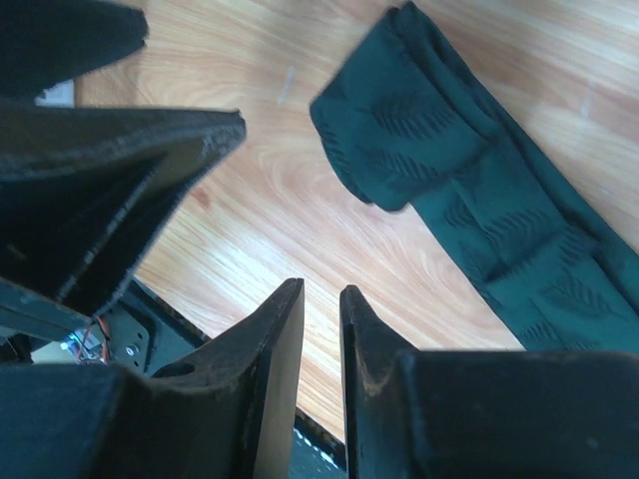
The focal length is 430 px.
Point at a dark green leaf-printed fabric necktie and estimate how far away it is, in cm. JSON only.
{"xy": [427, 147], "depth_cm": 16.1}
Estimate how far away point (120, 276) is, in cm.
13.1
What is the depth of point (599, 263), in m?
0.18
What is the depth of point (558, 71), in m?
0.17
